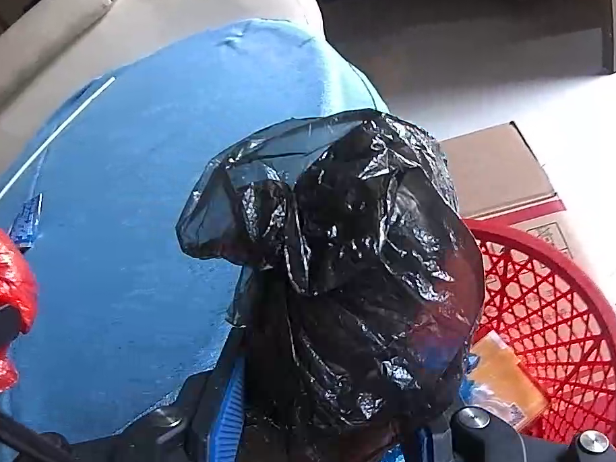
Horizontally in the image, the black plastic bag at pixel x=357, y=302 is, relative to the cloth at pixel x=129, y=320, to the right.
toward the cloth at pixel x=129, y=320, the camera-relative depth direction for the black plastic bag at pixel x=357, y=302: farther
